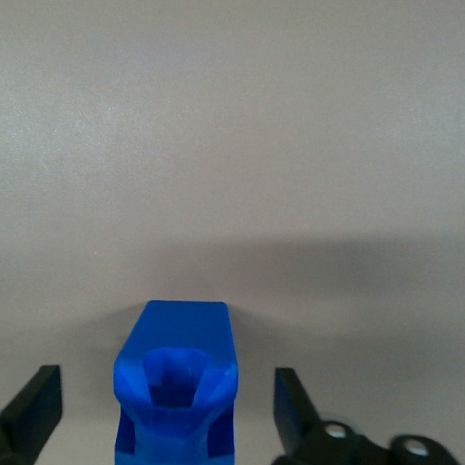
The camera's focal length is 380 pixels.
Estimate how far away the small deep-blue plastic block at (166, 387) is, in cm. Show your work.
Real span ≈ 4.5 cm
Edges: (114, 387), (237, 387)
Apparent span = 237 − 114 = 123 px
Depth = focal length × real span / apparent span = 380 × 4.5 / 123 = 13.9 cm
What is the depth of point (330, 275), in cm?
21.1
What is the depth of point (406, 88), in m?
0.198
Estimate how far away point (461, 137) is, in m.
0.201
